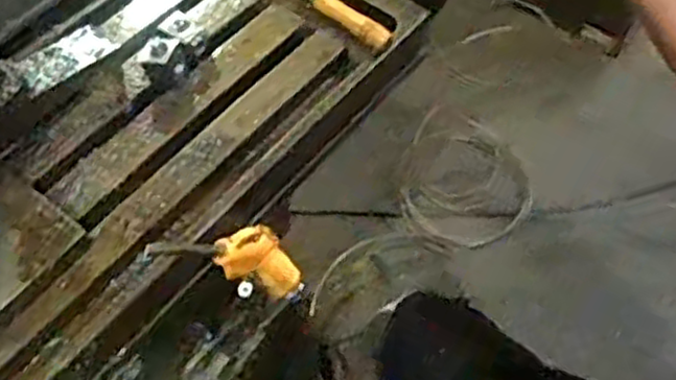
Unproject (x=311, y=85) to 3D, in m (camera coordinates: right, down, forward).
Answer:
(-0.021, -0.083, 0.600)

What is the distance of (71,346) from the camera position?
0.494 meters

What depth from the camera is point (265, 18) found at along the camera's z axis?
626 mm

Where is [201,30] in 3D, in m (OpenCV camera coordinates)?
(-0.111, -0.129, 0.607)

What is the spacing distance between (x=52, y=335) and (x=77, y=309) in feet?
0.073

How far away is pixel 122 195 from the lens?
1.774 ft

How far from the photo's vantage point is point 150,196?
21.27 inches

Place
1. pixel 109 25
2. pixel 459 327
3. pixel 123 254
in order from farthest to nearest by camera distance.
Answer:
pixel 459 327, pixel 109 25, pixel 123 254

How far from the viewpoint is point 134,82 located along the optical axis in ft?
1.950

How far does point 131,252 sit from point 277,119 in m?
0.153

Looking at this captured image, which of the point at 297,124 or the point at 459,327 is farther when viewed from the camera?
the point at 459,327

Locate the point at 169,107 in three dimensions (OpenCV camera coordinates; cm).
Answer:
(-13.1, -6.5, 58.6)

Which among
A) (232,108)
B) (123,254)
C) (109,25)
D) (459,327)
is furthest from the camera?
(459,327)

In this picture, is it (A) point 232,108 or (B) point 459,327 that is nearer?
(A) point 232,108

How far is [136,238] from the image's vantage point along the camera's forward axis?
527 millimetres

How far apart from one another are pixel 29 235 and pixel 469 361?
0.404 metres

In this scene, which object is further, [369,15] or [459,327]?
[459,327]

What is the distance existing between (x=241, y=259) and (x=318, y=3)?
0.772 ft

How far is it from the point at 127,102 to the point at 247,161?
0.107m

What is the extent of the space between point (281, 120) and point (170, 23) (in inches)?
4.72

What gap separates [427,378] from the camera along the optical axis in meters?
0.706

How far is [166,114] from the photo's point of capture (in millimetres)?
581

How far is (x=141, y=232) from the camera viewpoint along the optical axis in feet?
1.736
